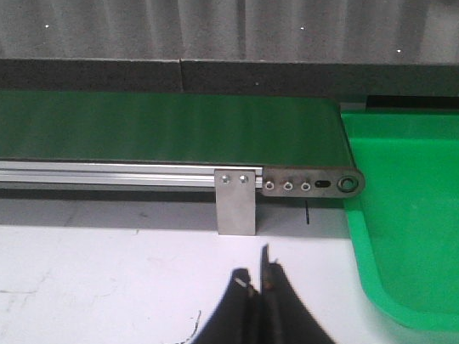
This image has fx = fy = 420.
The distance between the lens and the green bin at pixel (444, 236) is 366 mm.
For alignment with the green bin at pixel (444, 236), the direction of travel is right.
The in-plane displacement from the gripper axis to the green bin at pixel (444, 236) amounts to 163 mm right and 100 mm down.
